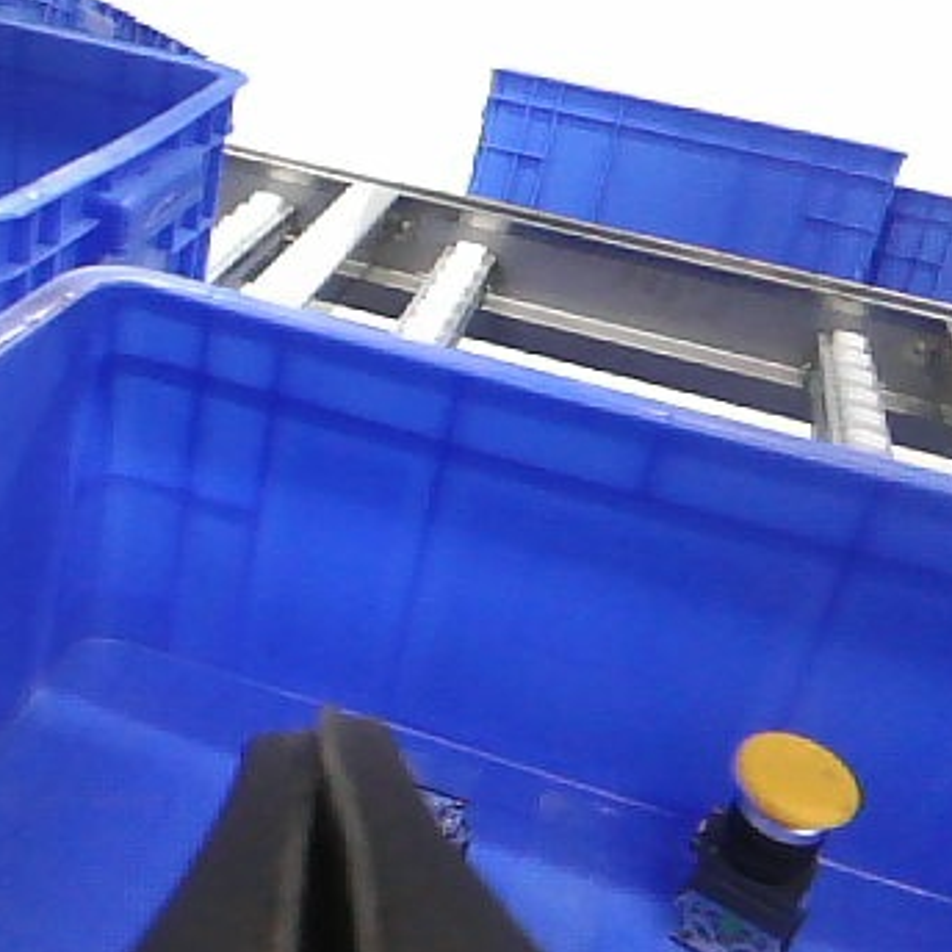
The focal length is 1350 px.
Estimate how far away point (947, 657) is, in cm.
43.5
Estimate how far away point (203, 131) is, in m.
0.682
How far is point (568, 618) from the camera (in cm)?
46.7
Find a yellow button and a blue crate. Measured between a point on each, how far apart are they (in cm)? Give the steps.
Yellow button: pixel (795, 784), depth ≈ 40.4 cm
Blue crate: pixel (795, 197), depth ≈ 115.1 cm
Gap across the image ≈ 41.3 cm
Depth gap = 115.1 - 40.4 = 74.7 cm
Straight-line distance = sqrt(gap across the image^2 + depth gap^2) = sqrt(41.3^2 + 74.7^2) = 85.4 cm
